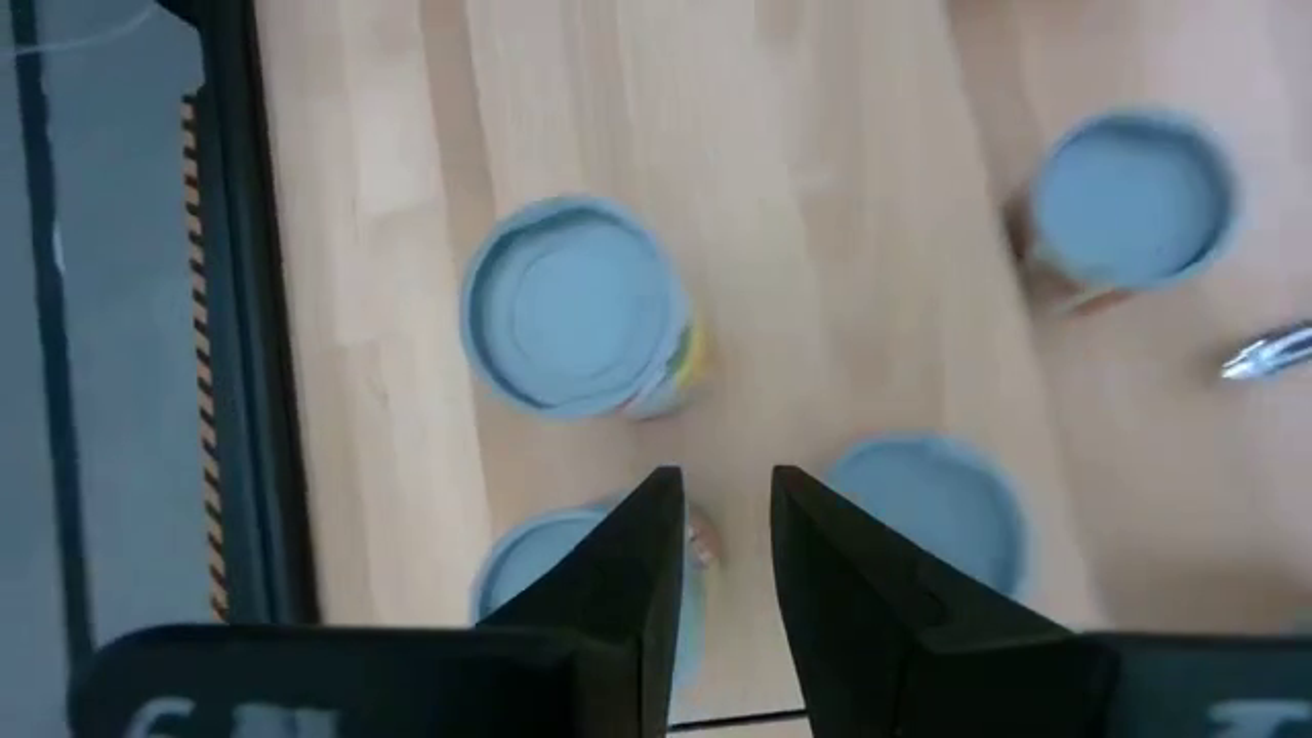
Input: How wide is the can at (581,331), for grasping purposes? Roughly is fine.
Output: around 3 inches
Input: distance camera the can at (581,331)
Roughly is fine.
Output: around 8 inches
